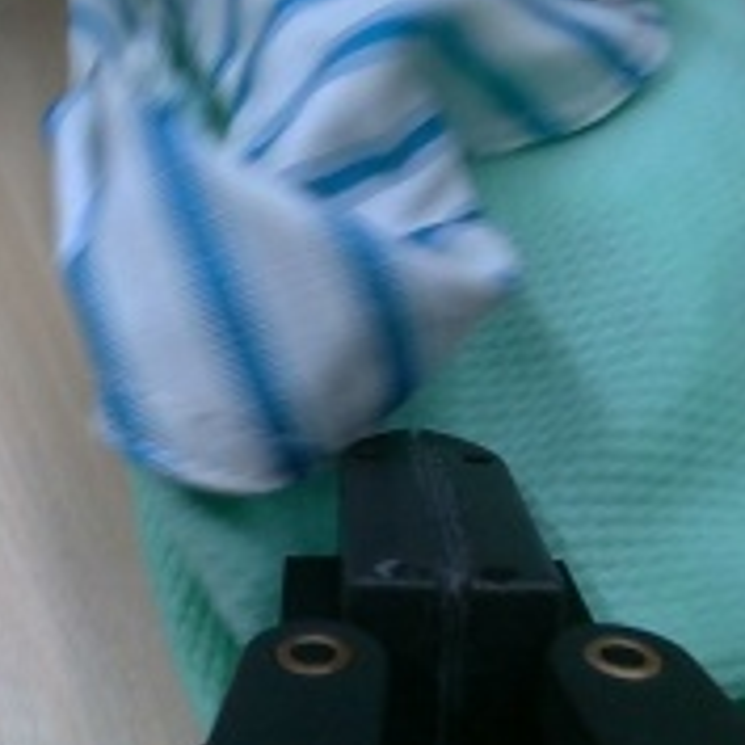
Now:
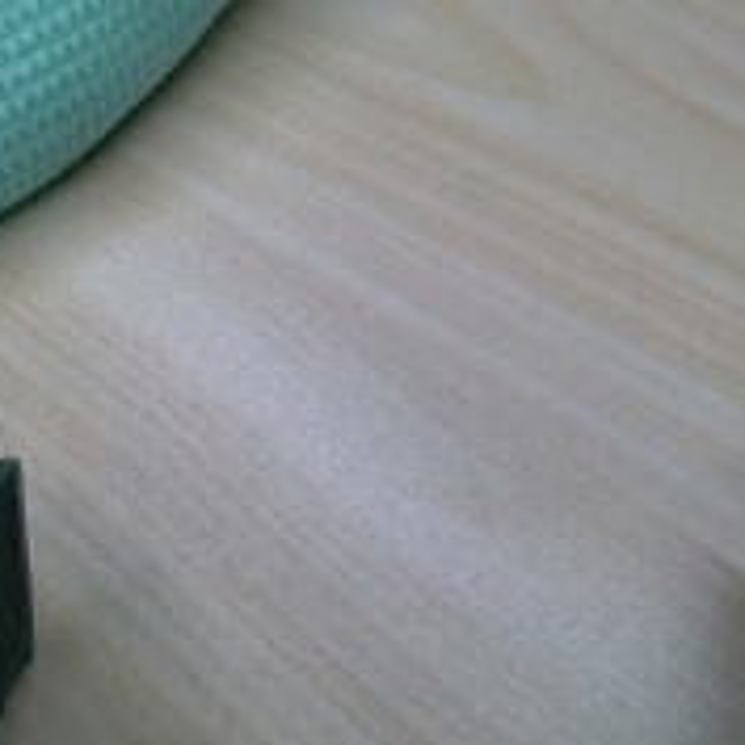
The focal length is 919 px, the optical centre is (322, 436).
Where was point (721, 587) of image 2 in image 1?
out of view
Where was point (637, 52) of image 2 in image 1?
out of view
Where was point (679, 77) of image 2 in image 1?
out of view
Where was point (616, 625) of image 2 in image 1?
out of view
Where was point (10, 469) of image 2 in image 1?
on the gripper
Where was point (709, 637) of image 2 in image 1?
out of view
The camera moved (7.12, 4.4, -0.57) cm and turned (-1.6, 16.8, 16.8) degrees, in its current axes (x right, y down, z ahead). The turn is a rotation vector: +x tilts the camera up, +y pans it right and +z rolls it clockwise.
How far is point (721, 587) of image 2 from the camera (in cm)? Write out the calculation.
Same point in image 1: out of view, so can't triangulate
Depth ≈ 10.4 cm
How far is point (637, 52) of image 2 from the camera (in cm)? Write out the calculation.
Same point in image 1: out of view, so can't triangulate
Depth ≈ 14.6 cm
